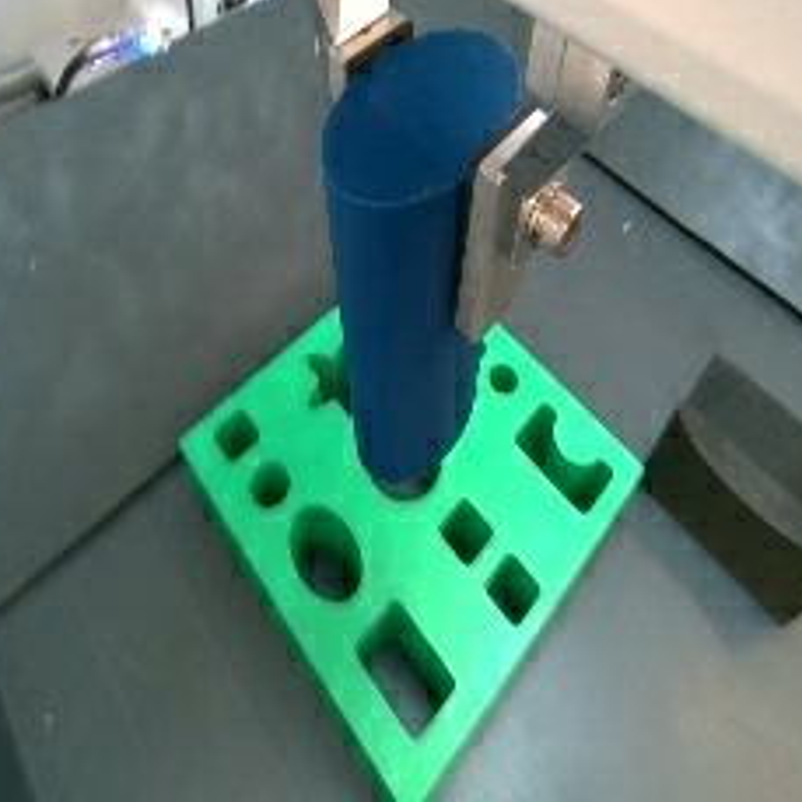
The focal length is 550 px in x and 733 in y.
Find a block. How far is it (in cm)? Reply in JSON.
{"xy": [408, 541], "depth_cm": 34.7}
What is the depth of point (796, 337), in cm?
50.1
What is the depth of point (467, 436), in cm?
38.5
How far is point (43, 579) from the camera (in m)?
0.380
